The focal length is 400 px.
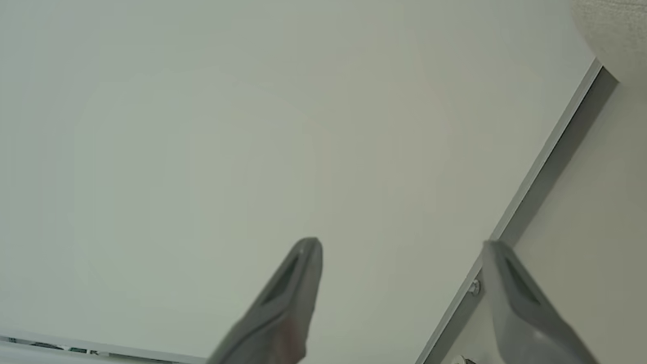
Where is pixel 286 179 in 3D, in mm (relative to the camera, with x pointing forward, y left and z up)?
(677, 59, 2)

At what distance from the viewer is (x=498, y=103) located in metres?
0.613

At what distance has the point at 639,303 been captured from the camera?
0.464 m

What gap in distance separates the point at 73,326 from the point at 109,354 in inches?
3.63

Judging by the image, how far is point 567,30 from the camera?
0.562 meters

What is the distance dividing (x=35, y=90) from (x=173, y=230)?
27.1cm

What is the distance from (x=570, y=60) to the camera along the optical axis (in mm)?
580

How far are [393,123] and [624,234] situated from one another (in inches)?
15.08

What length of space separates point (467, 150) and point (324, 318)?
0.443m

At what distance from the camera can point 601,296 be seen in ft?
1.726

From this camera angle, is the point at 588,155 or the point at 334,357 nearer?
the point at 588,155

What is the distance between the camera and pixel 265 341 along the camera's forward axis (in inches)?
3.07

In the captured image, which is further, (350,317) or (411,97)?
(350,317)

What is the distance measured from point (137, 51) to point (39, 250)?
1.296 ft

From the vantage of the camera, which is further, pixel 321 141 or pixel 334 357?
pixel 334 357

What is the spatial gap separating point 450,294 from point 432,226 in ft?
0.587

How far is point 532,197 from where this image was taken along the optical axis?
752mm

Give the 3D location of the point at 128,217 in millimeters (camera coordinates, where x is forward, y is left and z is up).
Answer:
(705, 315, -60)

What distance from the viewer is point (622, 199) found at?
1.764 feet

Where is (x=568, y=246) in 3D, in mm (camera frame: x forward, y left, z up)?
(621, -415, -108)

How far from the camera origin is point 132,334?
2.715 ft
